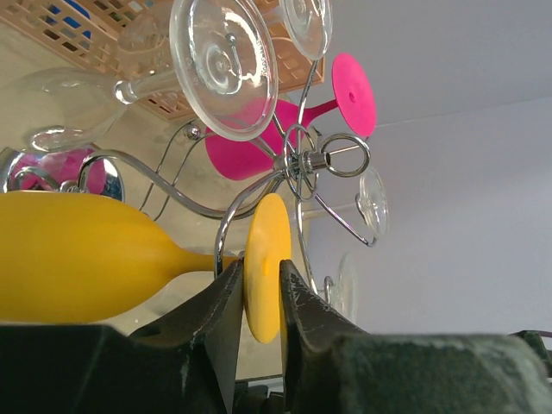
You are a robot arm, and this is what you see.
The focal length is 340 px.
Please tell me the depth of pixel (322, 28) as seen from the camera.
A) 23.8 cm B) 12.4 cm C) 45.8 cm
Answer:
A) 23.8 cm
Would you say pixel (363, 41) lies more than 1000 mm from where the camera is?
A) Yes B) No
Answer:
B) No
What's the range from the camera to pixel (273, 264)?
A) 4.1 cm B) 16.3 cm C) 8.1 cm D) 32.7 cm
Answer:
B) 16.3 cm
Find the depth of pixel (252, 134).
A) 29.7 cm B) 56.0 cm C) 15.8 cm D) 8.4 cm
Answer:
C) 15.8 cm
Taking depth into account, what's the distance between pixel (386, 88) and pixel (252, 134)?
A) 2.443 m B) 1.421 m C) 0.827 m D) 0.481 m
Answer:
C) 0.827 m
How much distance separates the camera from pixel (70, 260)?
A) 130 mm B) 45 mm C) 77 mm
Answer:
A) 130 mm
